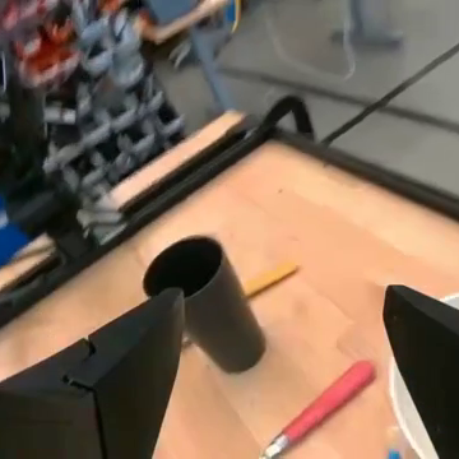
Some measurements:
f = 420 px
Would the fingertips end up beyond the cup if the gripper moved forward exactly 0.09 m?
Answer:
No
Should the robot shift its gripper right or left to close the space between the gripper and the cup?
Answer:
Left
